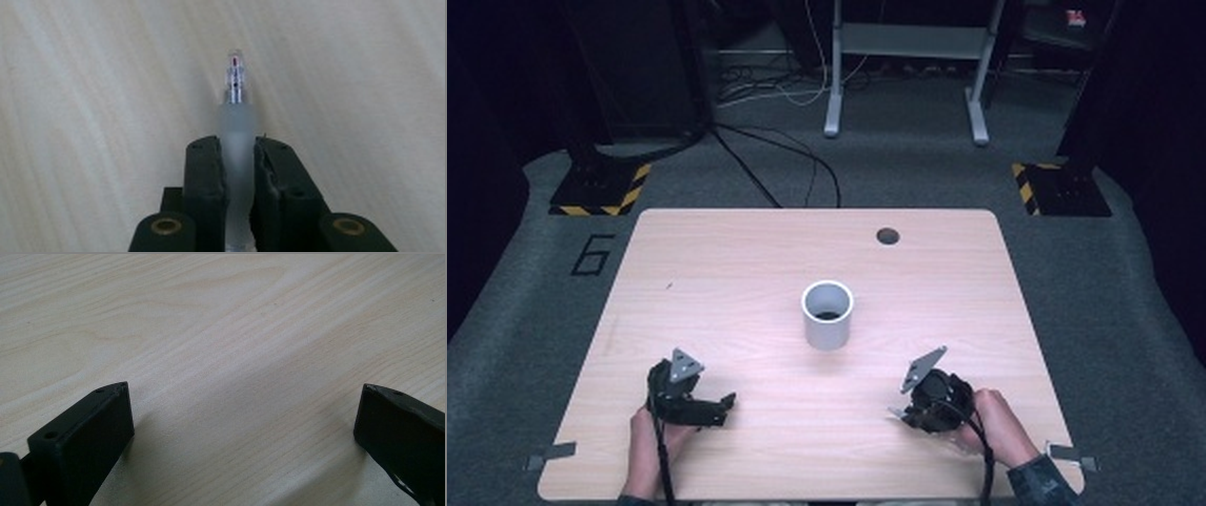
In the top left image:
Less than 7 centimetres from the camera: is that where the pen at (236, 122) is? No.
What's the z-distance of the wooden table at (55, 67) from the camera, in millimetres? It's 126 millimetres away.
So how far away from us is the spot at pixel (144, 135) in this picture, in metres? The spot at pixel (144, 135) sits about 0.124 metres away.
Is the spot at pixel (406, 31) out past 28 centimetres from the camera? No.
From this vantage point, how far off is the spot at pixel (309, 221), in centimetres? 7.5 centimetres from the camera.
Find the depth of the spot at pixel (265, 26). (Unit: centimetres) The spot at pixel (265, 26) sits about 13.2 centimetres away.
